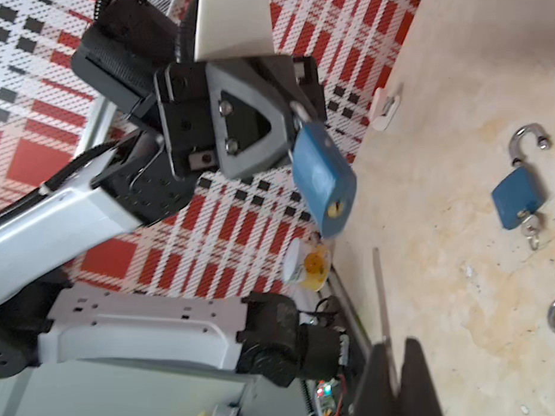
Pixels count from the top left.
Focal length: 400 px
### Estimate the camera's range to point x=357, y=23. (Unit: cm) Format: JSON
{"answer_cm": 74.9}

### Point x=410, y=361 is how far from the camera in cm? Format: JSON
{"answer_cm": 8.3}

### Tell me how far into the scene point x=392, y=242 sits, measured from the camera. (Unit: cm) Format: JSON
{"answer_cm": 55.1}

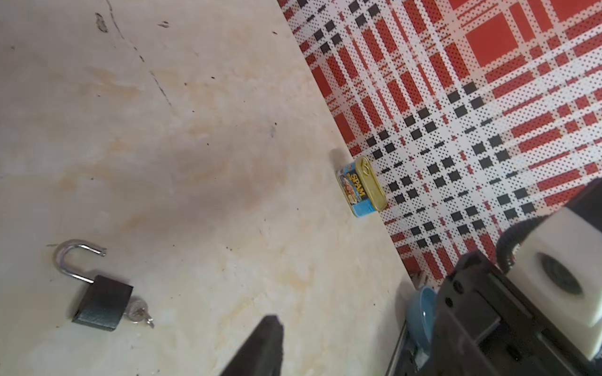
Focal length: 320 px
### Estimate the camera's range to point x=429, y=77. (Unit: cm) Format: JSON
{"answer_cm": 59.2}

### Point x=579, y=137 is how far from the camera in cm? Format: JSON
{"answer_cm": 48.5}

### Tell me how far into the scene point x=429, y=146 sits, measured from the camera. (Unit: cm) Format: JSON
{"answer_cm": 63.5}

